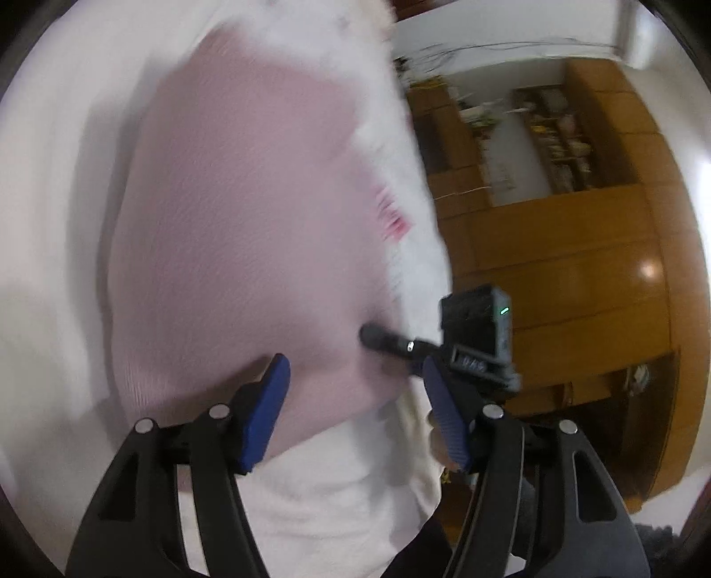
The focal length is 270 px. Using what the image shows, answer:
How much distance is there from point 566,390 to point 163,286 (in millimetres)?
2002

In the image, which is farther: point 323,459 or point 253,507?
point 323,459

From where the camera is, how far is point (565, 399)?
4.300ft

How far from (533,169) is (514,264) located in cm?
113.8

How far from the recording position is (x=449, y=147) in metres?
1.60

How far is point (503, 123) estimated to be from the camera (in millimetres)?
1892

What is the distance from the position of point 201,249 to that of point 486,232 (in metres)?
1.63

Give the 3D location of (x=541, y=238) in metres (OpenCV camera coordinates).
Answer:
(1.092, -0.321, 1.322)

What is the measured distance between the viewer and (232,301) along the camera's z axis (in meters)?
0.16

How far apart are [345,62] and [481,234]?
1354 mm

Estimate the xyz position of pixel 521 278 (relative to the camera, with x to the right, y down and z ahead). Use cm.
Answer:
(96.0, -7.8, 137.8)

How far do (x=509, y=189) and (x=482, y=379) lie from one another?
2289 mm

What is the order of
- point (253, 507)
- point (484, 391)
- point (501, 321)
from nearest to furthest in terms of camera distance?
point (253, 507) → point (484, 391) → point (501, 321)

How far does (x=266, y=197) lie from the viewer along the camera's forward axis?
20.0 centimetres

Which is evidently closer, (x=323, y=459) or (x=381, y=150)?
(x=323, y=459)

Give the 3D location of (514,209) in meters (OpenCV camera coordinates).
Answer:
(0.958, -0.506, 1.405)

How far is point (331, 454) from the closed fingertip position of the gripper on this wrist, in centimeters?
11.3

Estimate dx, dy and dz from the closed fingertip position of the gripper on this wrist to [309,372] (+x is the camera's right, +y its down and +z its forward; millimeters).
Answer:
(-31, 19, 44)

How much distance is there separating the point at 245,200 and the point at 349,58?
49.0 cm

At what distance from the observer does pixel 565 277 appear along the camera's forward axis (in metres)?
1.24

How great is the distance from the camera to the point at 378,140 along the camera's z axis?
0.44 metres

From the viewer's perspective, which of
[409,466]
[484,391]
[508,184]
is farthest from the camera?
[508,184]

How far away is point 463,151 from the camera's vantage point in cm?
155.5

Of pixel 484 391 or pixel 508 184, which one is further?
pixel 508 184

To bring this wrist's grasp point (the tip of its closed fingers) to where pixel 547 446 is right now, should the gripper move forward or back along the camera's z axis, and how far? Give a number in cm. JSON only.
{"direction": "back", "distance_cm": 7.0}

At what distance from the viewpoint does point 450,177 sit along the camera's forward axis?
1.59 m

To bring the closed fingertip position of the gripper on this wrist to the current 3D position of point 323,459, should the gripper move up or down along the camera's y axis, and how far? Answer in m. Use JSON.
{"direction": "down", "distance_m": 0.094}
